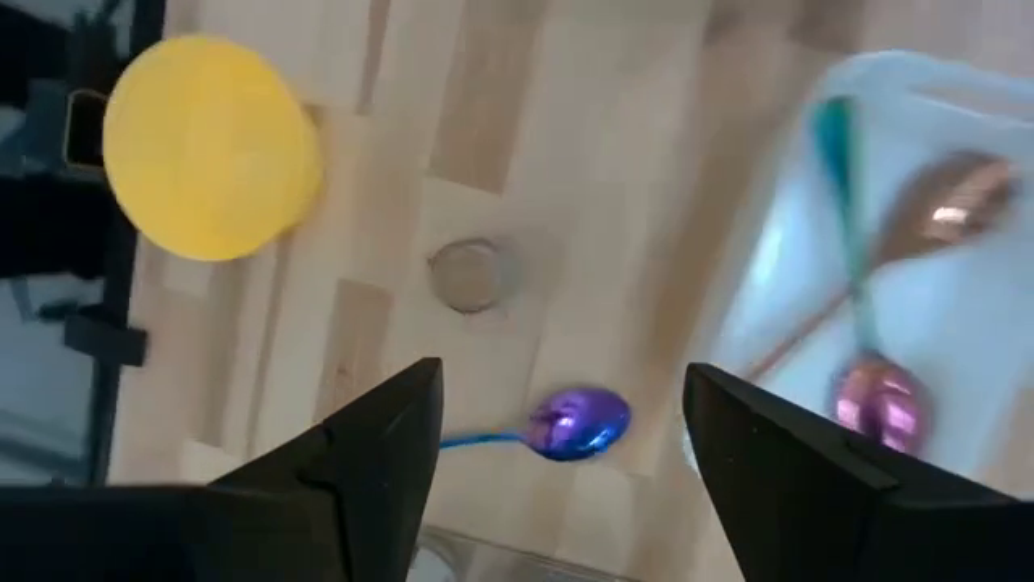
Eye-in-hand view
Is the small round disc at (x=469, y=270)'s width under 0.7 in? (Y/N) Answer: N
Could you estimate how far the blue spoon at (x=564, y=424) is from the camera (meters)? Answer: approximately 0.314 m
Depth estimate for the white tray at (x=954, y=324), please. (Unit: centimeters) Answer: approximately 28.7 cm
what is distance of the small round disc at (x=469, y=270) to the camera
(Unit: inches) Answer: approximately 10.5 in
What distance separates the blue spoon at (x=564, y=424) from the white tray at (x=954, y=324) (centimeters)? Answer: approximately 22.3 cm
